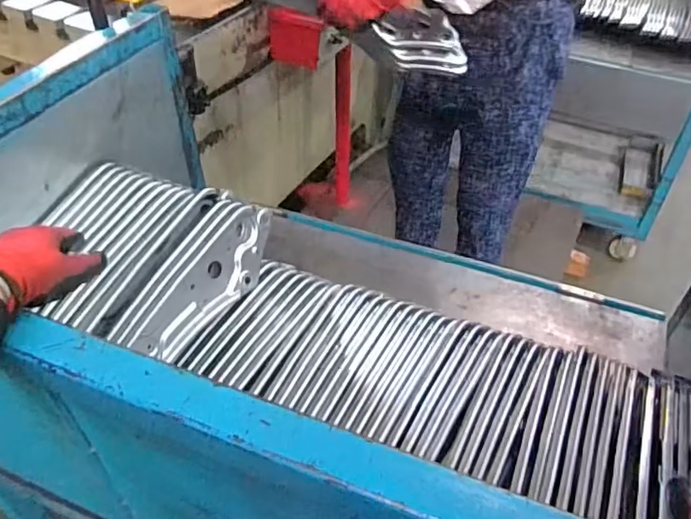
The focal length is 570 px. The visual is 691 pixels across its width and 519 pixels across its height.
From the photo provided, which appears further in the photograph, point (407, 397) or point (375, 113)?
point (375, 113)

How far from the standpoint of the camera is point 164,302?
75.4 cm

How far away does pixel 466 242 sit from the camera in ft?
4.577

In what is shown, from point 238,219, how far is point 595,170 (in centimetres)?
192.2

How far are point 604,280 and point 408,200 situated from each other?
48.26 inches

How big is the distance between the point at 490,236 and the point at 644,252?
1271mm

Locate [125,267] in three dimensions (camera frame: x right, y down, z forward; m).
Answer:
(-0.293, 0.011, 0.766)

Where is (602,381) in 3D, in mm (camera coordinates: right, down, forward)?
(340, 161, 758)

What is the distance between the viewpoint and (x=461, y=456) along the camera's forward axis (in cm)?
69.9

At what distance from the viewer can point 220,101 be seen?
54.04 inches

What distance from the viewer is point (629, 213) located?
2.182 meters

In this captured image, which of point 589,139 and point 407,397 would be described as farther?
point 589,139

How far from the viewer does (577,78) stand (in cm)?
215.8

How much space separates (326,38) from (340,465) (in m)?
1.303

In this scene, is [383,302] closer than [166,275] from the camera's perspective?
No

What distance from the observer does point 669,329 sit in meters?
0.969

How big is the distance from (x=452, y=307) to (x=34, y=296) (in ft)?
2.399

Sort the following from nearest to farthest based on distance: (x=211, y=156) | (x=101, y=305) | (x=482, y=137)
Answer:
(x=101, y=305)
(x=482, y=137)
(x=211, y=156)

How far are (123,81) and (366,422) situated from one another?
2.080 feet

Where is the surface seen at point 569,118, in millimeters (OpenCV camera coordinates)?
(886, -559, 2268)

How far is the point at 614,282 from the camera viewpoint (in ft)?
7.765

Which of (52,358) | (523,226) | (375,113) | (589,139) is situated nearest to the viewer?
(52,358)

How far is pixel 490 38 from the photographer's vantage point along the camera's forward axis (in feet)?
3.548
